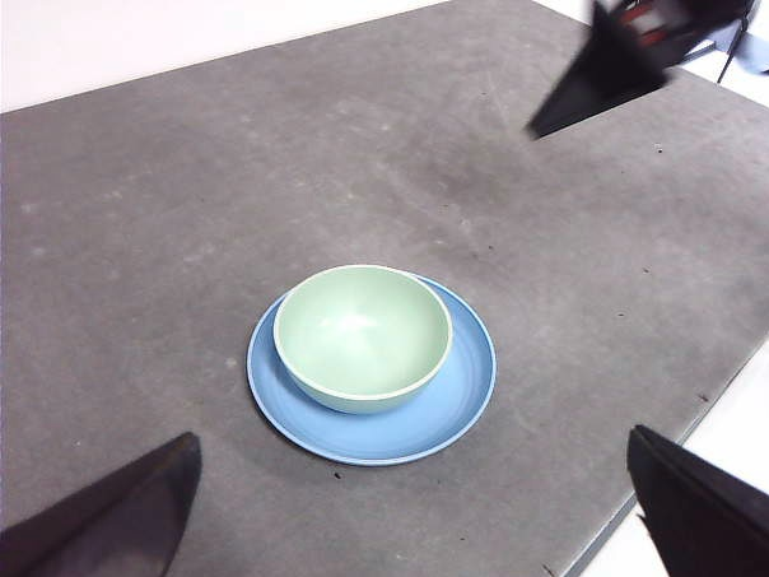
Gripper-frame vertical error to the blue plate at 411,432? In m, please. down: 0.177 metres
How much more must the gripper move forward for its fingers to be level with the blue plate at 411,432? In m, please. 0.279 metres
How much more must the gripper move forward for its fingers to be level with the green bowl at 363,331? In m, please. 0.367 metres
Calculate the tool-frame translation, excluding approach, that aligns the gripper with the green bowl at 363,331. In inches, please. left: 1.9 inches, down: 5.1 inches
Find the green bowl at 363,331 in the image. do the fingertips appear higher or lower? lower
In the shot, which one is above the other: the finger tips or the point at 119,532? the finger tips
